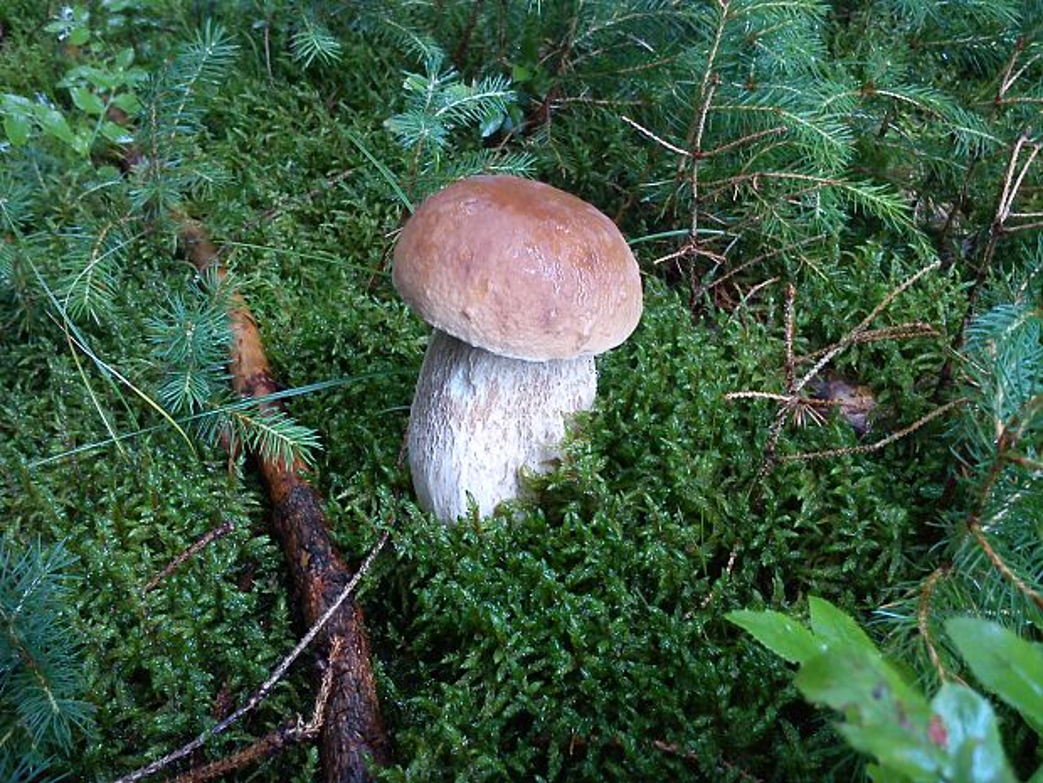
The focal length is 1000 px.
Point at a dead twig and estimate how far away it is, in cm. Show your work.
Pixel: (880, 442)
Edge pixels: (779, 458), (966, 401)
Apparent size = sqrt((966 - 779)^2 + (458 - 401)^2) = 195 px
Actual size ≈ 7.0 cm
Depth = focal length * actual size / apparent size = 1000 * 7.0 / 195 = 35.9 cm
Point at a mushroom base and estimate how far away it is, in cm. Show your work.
Pixel: (488, 423)
Edge pixels: (412, 482), (592, 357)
Apparent size = sqrt((592 - 412)^2 + (482 - 357)^2) = 219 px
Actual size ≈ 8.1 cm
Depth = focal length * actual size / apparent size = 1000 * 8.1 / 219 = 37.0 cm
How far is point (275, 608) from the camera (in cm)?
36.0
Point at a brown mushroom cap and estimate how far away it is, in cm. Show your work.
Pixel: (518, 270)
Edge pixels: (399, 238), (640, 303)
Apparent size = sqrt((640 - 399)^2 + (303 - 238)^2) = 250 px
Actual size ≈ 8.1 cm
Depth = focal length * actual size / apparent size = 1000 * 8.1 / 250 = 32.4 cm
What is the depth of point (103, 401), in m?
0.416
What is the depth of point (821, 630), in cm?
25.5
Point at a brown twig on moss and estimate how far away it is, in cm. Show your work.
Pixel: (307, 559)
Edge pixels: (201, 226), (367, 777)
Apparent size = sqrt((367 - 201)^2 + (777 - 226)^2) = 575 px
Actual size ≈ 20.7 cm
Depth = focal length * actual size / apparent size = 1000 * 20.7 / 575 = 36.0 cm
